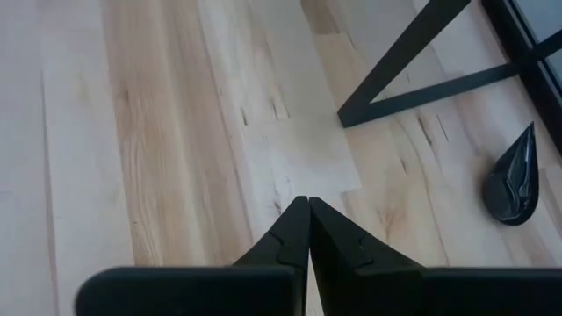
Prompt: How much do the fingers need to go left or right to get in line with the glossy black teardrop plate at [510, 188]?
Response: About 19.0cm to the right.

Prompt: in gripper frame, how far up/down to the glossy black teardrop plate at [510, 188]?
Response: Shift 5.6cm down.

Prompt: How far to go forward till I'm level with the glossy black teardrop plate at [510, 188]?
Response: Roughly 13.0cm ahead of the tips.

